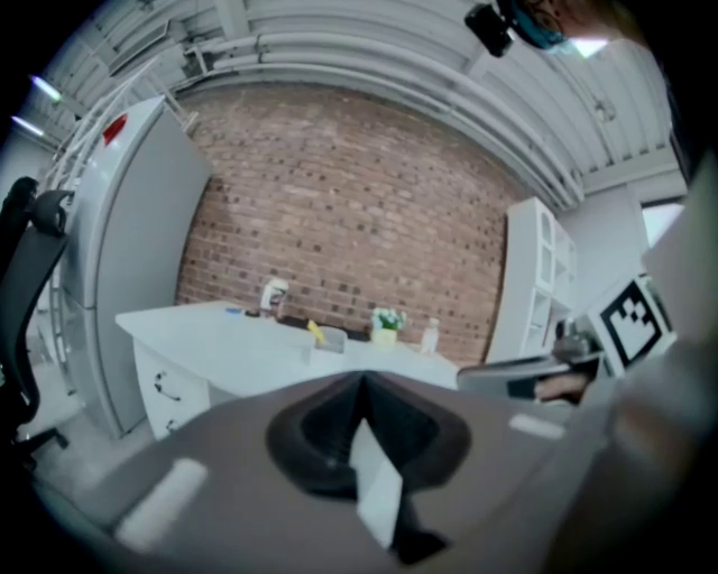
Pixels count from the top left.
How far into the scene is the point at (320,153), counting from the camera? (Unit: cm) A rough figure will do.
About 84 cm.
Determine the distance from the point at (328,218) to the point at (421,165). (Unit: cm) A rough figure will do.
About 73 cm.
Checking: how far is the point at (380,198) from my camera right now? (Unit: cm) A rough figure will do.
About 91 cm.
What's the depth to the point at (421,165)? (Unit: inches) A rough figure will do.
About 37 in.
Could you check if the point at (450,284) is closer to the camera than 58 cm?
No.
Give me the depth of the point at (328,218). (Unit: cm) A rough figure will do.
About 86 cm.
